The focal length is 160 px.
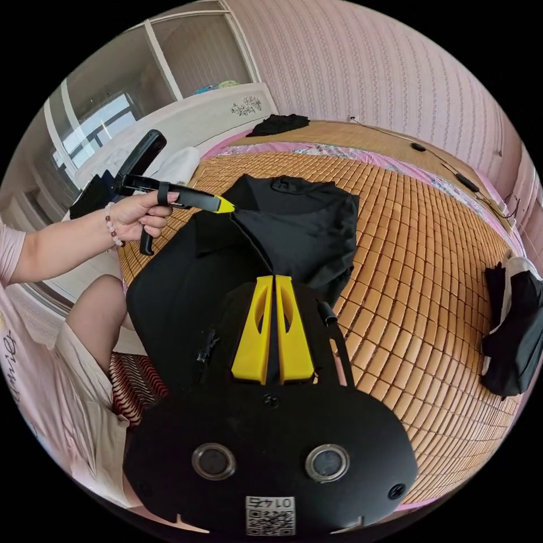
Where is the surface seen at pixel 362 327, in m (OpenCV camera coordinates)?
(0.165, 0.101, 0.251)

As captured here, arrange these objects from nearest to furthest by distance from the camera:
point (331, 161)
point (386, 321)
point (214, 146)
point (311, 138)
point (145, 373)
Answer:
point (386, 321) → point (145, 373) → point (331, 161) → point (311, 138) → point (214, 146)

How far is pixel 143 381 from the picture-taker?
0.34 m

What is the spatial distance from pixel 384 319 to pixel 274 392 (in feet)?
0.97

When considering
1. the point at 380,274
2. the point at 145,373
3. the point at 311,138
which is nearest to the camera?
the point at 380,274

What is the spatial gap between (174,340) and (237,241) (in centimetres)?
29.6

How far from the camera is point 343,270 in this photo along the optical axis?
298mm

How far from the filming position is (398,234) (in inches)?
13.36

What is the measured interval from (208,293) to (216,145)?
170.2 cm

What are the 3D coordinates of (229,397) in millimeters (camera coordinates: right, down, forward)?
(-15, 43, 44)

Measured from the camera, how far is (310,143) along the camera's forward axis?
33.46 inches

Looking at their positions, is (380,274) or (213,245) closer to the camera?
(380,274)

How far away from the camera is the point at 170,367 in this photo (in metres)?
0.27

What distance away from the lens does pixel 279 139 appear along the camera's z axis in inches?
40.34

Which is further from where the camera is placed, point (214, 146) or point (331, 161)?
point (214, 146)

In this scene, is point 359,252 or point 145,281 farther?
point 145,281

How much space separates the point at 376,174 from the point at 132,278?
1.08 m

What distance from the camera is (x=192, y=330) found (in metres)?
0.31

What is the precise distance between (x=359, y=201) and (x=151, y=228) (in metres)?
0.54

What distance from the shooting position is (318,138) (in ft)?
2.95

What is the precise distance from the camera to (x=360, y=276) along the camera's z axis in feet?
1.01

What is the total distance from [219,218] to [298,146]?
0.80 m

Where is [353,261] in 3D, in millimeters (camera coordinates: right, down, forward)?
(187, -25, 336)
